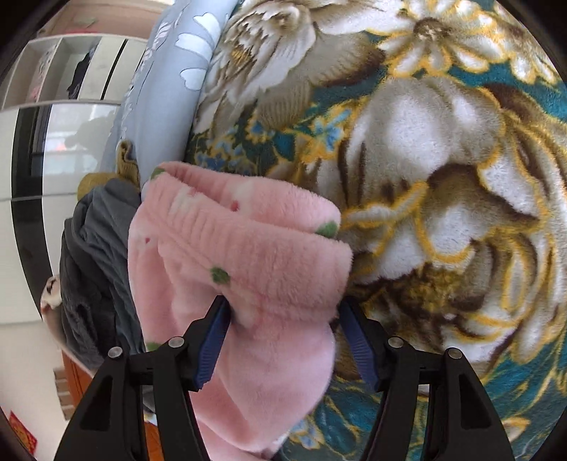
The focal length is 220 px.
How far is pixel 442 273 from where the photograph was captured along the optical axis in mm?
80

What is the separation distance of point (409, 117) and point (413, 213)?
0.161ft

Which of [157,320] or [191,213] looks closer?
[191,213]

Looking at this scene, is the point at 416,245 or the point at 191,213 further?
the point at 191,213

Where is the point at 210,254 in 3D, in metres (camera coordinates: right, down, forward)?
(-0.036, 0.006, 0.106)

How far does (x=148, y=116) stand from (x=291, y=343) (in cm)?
29.5

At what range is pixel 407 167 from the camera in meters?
0.09

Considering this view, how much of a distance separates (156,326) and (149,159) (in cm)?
20.1

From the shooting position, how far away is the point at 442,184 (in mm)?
77

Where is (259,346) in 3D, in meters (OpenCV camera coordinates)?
(-0.012, 0.053, 0.101)

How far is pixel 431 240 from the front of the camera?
8.3cm

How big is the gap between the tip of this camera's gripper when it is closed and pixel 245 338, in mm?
35

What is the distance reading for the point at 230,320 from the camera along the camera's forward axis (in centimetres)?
10.7

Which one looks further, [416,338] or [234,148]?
[234,148]

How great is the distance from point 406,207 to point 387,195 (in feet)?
0.04

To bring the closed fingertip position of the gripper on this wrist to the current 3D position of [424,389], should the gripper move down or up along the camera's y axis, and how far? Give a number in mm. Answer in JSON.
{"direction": "down", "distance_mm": 48}

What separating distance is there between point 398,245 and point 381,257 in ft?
0.04

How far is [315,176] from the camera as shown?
12.3 cm

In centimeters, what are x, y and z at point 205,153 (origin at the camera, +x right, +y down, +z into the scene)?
(-8.2, -9.4, 20.6)

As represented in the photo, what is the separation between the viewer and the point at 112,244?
0.22 m

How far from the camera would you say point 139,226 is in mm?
134

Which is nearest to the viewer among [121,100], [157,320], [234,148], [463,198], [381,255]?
[463,198]

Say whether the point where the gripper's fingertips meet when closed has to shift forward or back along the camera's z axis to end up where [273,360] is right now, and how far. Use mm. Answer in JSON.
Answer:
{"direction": "back", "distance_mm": 29}

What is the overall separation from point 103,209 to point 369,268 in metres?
0.32

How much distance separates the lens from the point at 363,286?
0.11m

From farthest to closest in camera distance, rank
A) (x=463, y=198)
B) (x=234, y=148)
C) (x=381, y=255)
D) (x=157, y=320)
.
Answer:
1. (x=234, y=148)
2. (x=157, y=320)
3. (x=381, y=255)
4. (x=463, y=198)

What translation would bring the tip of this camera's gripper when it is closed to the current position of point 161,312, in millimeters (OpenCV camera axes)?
(-88, 14, 4)
